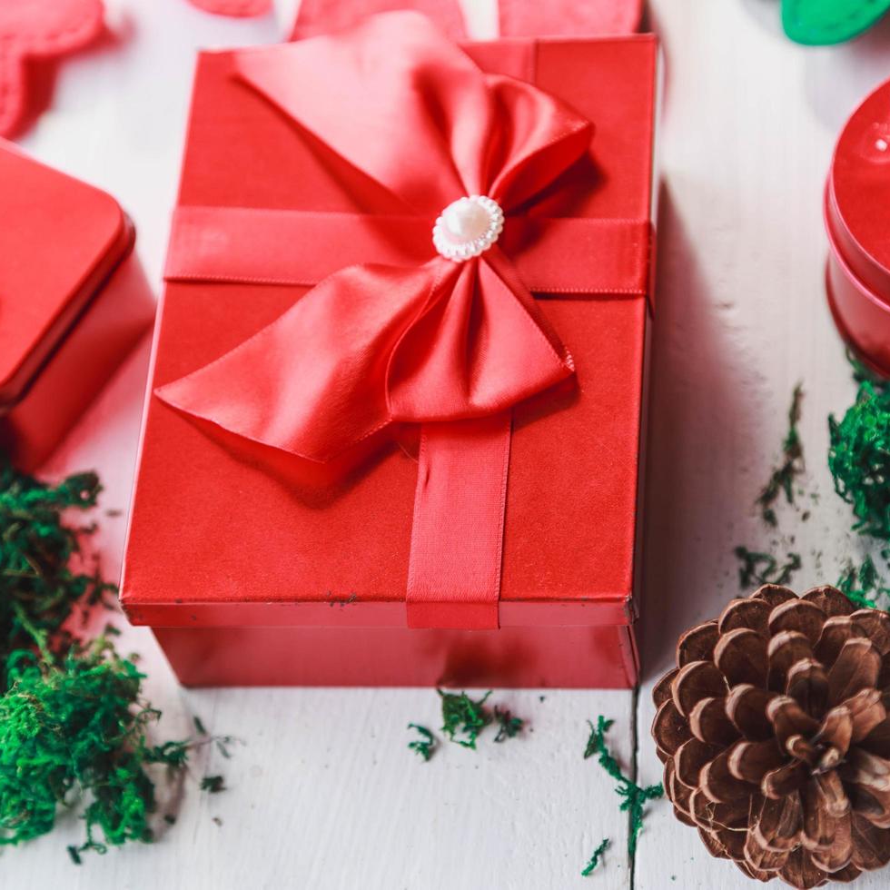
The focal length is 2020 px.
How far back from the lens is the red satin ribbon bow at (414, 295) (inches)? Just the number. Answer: 19.7
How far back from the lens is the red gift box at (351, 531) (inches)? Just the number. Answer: 19.4
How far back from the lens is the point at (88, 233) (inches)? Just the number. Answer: 21.1
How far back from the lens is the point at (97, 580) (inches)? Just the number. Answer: 21.4
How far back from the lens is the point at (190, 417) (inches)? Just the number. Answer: 19.9
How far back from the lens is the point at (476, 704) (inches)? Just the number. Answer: 20.7
